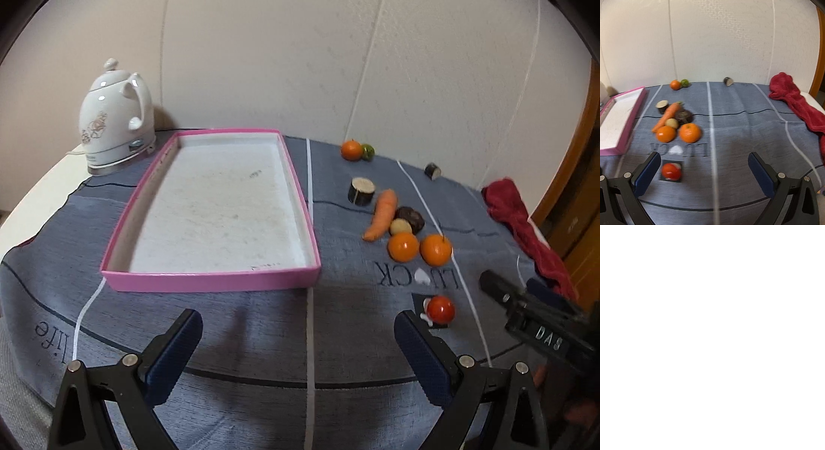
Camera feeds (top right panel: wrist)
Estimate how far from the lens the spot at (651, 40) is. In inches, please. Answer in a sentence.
The z-distance from the camera to the spot at (651, 40) is 11.3 inches.
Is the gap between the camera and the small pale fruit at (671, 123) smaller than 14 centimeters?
no
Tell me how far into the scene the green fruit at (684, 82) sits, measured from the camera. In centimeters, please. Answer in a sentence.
Measured from the camera, the green fruit at (684, 82) is 37.2 centimeters away.
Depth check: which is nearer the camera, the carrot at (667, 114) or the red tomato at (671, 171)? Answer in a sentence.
Between the carrot at (667, 114) and the red tomato at (671, 171), the one closer to the camera is the red tomato.
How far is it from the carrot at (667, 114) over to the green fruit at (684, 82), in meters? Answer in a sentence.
The Euclidean distance from the carrot at (667, 114) to the green fruit at (684, 82) measures 0.180 meters.
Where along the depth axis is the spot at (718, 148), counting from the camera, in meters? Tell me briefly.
The spot at (718, 148) is at a depth of 0.192 meters.
